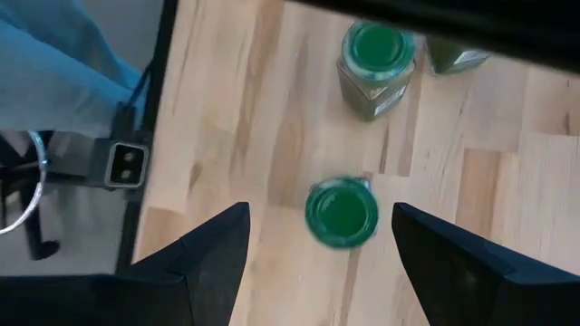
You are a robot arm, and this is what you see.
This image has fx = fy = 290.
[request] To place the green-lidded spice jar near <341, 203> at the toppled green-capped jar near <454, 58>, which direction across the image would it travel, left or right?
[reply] right
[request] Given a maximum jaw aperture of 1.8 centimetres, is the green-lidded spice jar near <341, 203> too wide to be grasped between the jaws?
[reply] yes
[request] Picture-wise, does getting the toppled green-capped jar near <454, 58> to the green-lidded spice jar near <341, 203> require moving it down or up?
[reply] down
